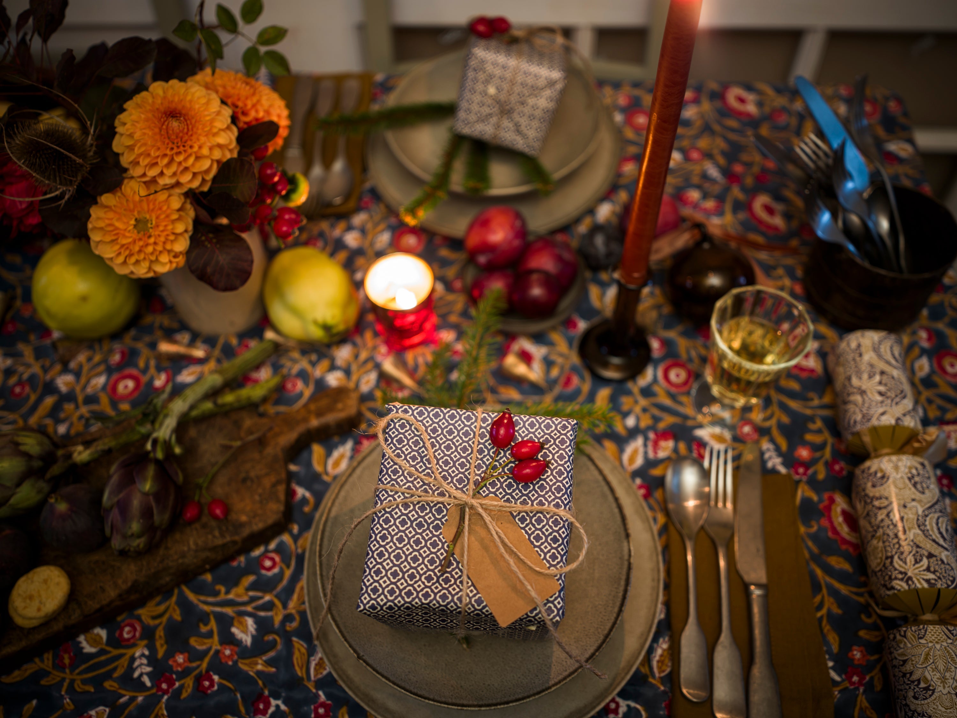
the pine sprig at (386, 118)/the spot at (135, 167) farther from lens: the pine sprig at (386, 118)
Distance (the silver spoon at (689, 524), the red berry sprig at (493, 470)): 20.7 cm
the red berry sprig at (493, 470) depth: 45.0 cm
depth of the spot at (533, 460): 44.4 cm
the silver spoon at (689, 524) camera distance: 55.9 cm
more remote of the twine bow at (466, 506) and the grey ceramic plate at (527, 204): the grey ceramic plate
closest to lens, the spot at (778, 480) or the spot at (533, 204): the spot at (778, 480)
